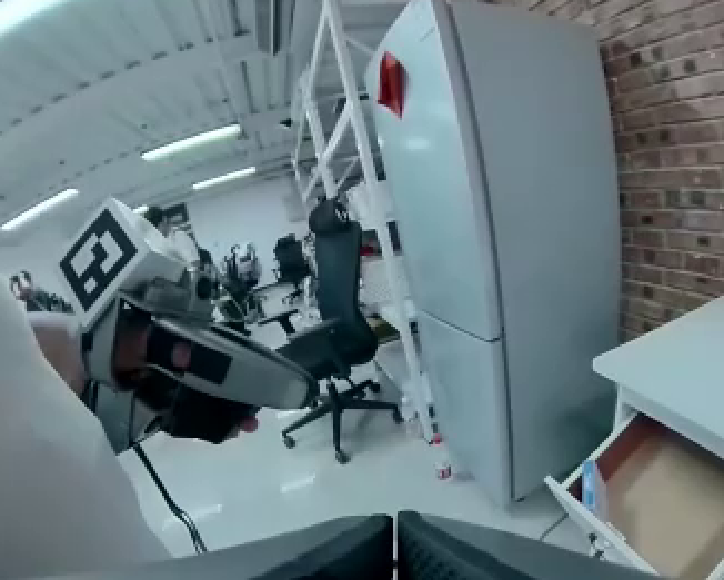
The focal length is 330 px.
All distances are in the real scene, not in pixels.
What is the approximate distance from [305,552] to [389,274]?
4.288 ft

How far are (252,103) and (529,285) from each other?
4.595 metres

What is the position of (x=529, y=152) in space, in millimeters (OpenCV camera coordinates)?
(422, -368, 800)

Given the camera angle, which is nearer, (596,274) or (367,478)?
(596,274)

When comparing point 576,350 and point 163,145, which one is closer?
point 576,350

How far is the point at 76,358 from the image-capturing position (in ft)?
0.624

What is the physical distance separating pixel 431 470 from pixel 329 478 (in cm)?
49.8

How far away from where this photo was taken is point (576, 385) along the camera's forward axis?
38.56 inches

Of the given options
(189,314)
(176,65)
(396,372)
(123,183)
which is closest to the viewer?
(189,314)

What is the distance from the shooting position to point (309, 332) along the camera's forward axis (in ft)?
5.169

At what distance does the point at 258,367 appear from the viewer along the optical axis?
7.90 inches

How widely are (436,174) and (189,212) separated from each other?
4.662m

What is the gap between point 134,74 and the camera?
2.655 meters

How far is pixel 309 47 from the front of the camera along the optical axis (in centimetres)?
273.7

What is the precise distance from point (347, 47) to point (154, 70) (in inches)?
105.44

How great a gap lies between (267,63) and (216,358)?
4127 mm

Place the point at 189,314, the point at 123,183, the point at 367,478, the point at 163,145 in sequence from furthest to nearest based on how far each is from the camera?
the point at 123,183 → the point at 163,145 → the point at 367,478 → the point at 189,314

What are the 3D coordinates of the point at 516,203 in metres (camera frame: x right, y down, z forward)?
(0.386, -0.230, 0.810)

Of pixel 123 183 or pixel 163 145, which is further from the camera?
pixel 123 183

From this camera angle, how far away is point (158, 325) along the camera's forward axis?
19.8 cm

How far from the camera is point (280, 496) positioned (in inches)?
55.35

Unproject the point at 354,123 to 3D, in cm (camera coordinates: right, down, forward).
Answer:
(-3.5, -63.2, 124.8)

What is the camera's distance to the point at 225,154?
461.7 cm
